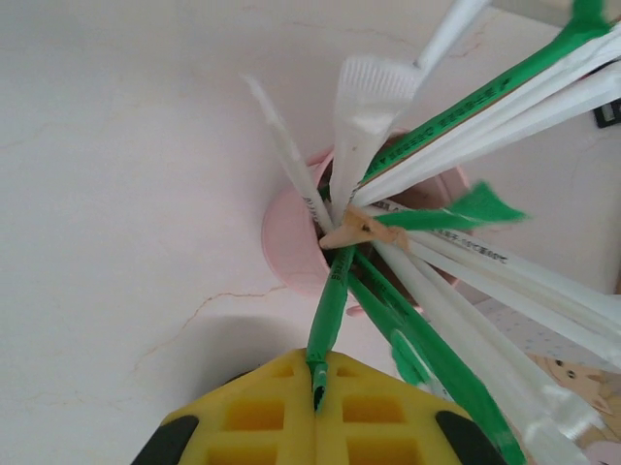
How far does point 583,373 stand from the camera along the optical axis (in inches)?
7.20

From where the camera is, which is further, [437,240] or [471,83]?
[471,83]

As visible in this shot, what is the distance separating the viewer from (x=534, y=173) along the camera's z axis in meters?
0.375

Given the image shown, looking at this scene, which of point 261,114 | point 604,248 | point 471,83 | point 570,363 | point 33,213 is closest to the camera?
point 570,363

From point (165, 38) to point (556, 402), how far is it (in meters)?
0.312

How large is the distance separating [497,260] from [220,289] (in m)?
0.177

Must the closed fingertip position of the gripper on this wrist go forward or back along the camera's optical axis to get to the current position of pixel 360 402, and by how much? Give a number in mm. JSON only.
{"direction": "back", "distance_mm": 22}

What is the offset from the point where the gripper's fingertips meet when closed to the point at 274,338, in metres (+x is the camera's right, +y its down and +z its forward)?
(-0.028, 0.043, 0.183)

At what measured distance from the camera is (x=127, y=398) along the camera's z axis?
9.51 inches

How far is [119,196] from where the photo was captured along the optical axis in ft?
0.831

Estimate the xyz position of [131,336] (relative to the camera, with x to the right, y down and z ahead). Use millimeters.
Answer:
(-117, 68, 246)

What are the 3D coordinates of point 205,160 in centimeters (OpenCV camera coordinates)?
(-7.6, -5.2, 27.4)

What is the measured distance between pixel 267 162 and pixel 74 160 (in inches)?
5.07

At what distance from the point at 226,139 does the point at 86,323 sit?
155mm

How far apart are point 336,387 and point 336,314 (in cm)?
3.9

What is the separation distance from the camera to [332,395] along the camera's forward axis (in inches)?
2.76

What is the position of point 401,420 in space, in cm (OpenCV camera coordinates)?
(1.6, 3.3, 6.7)

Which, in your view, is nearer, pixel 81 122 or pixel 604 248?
pixel 81 122

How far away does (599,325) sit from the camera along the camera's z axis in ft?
0.473

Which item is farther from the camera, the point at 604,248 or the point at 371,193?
the point at 604,248

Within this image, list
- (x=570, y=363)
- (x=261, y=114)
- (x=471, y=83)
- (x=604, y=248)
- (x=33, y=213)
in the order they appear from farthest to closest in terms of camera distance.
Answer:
(x=604, y=248)
(x=471, y=83)
(x=261, y=114)
(x=33, y=213)
(x=570, y=363)

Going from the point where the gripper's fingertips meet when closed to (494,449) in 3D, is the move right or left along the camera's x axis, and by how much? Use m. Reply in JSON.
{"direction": "right", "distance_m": 0.025}

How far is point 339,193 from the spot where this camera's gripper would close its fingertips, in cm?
9.8

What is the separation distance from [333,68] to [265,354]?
0.233 metres

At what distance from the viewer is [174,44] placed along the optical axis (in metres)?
0.276

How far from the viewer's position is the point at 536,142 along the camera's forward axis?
38.0cm

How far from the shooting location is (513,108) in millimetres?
164
